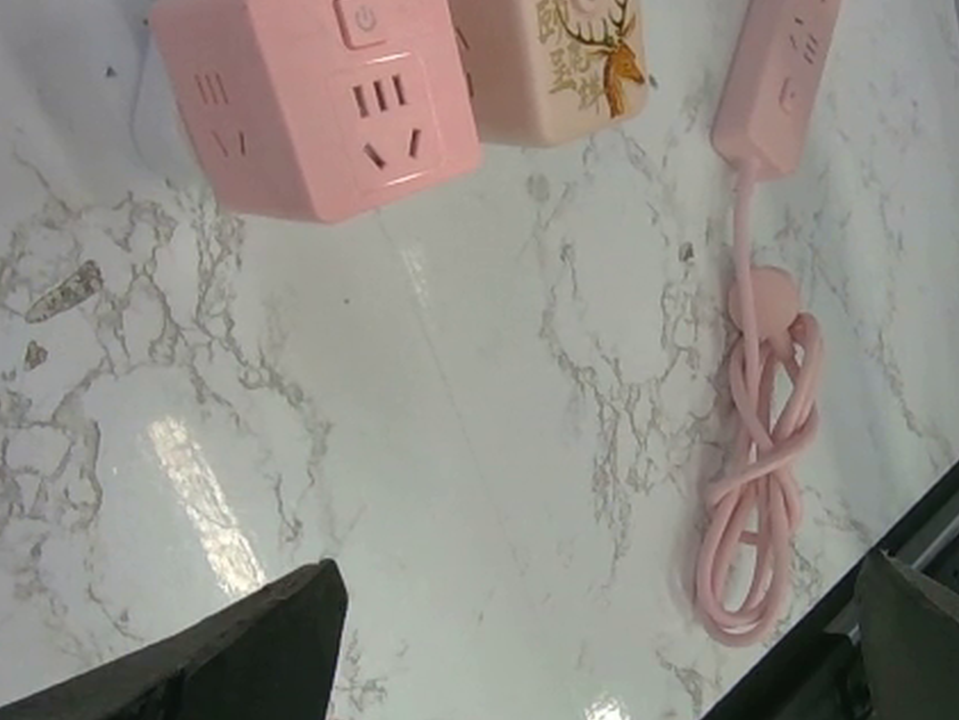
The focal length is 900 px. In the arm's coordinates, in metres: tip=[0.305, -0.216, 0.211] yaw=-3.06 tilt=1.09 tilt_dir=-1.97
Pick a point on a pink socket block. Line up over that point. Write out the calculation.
Pink socket block: at (317, 83)
Where the gripper would land: (212, 537)
Error right in the picture ~ -0.006 m (measured in the arm's xy plane; from this camera angle, the point appears right of the landing spot)
Error up in the picture ~ 0.118 m
Picture right, in the arm's axes = (cos(yaw), sin(yaw)) = (cos(-3.06), sin(-3.06)) = (-0.997, -0.082)
Picture up, in the arm's axes = (-sin(yaw), cos(yaw)) = (0.082, -0.997)
Move = error right * picture right + error up * picture up = -0.006 * (-0.997, -0.082) + 0.118 * (0.082, -0.997) = (0.016, -0.117) m
Goal = tip + move = (0.305, -0.216) + (0.016, -0.117) = (0.321, -0.333) m
Distance to move = sqrt(0.016**2 + (-0.117)**2) = 0.118 m
Lined up before the move (within 0.02 m)? 0.118 >= 0.02, so no
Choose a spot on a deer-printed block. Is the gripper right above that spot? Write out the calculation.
Deer-printed block: at (545, 14)
Where the gripper would land: (212, 537)
Error right in the picture ~ 0.064 m
Error up in the picture ~ 0.160 m
Picture right, in the arm's axes = (cos(yaw), sin(yaw)) = (cos(-3.06), sin(-3.06)) = (-0.997, -0.082)
Picture up, in the arm's axes = (-sin(yaw), cos(yaw)) = (0.082, -0.997)
Move = error right * picture right + error up * picture up = 0.064 * (-0.997, -0.082) + 0.160 * (0.082, -0.997) = (-0.051, -0.165) m
Goal = tip + move = (0.305, -0.216) + (-0.051, -0.165) = (0.254, -0.381) m
Distance to move = sqrt((-0.051)**2 + (-0.165)**2) = 0.173 m
Lined up (within 0.02 m)? 0.173 >= 0.02, so no
